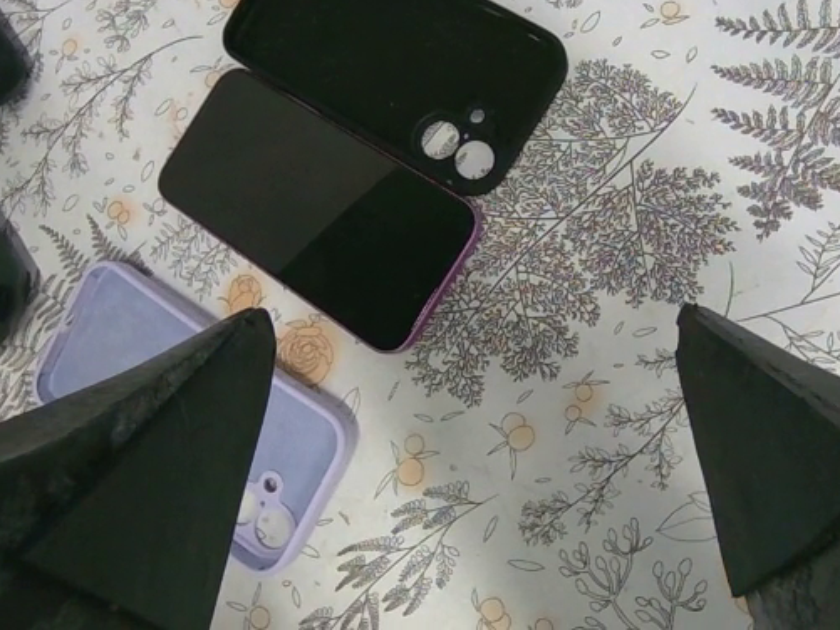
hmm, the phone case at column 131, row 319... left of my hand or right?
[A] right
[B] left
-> B
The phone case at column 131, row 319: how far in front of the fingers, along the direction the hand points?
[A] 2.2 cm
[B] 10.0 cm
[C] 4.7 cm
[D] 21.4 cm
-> B
